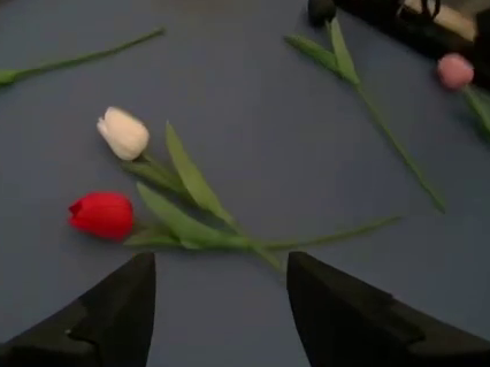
Q: Suppose the white tulip seen at column 124, row 132 is slid to the right in the camera's view while the gripper stays still. Relative to the gripper, is the white tulip seen at column 124, row 132 moving away from it or toward it?
A: toward it
B: away from it
A: A
Q: For a narrow frame that holds only half the photo, right or left, which half should go in so the red tulip seen at column 104, row 214 is excluded?
A: left
B: right
A: B
